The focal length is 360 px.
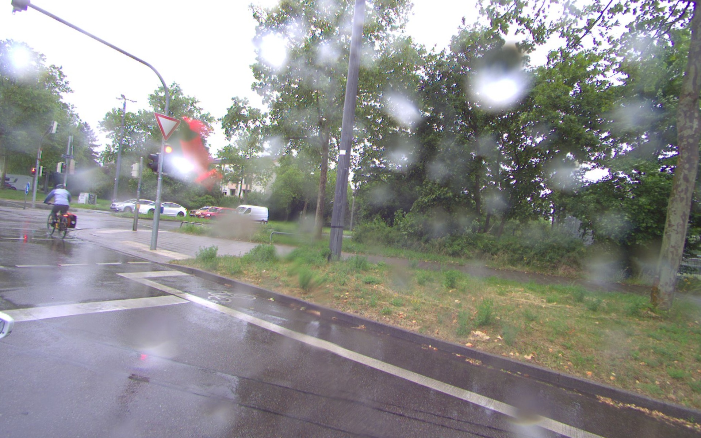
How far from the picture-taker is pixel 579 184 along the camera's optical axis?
14128 mm

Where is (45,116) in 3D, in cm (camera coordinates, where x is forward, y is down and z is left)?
(3855, -1160, 3280)

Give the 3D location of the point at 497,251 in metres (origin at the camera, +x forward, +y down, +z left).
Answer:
(14.55, 0.89, -5.86)

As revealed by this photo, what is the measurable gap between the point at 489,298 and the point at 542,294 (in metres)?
1.46

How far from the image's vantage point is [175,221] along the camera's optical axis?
27047 mm

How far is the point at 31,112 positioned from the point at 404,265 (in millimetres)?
45182

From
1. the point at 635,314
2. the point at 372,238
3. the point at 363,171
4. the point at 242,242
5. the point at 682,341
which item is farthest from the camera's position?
the point at 363,171

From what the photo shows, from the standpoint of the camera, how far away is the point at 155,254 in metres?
10.4

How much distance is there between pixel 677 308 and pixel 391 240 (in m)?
13.6

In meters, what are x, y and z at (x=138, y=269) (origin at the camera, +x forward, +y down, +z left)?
(7.89, 0.85, 4.68)

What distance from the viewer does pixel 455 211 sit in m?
17.6

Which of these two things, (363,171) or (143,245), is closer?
(143,245)

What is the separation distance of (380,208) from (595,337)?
25720mm

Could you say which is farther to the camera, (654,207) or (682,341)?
(654,207)

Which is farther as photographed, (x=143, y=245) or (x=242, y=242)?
(x=242, y=242)

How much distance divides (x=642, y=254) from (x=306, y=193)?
199ft

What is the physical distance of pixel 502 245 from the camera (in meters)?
14.5

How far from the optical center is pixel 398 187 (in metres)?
31.2

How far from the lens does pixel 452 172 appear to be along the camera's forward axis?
54.8 ft

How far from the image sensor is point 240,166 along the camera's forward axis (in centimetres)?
5007

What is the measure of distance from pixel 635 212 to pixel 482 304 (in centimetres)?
930

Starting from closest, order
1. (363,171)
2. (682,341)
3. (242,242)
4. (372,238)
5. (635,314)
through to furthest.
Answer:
(682,341)
(635,314)
(242,242)
(372,238)
(363,171)

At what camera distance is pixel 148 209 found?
31.2 metres
